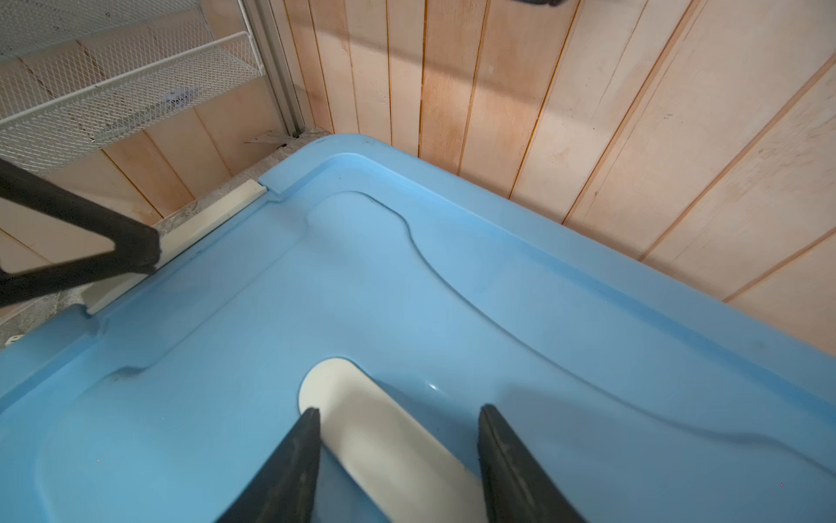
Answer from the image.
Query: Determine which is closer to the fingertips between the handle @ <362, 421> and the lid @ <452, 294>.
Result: handle
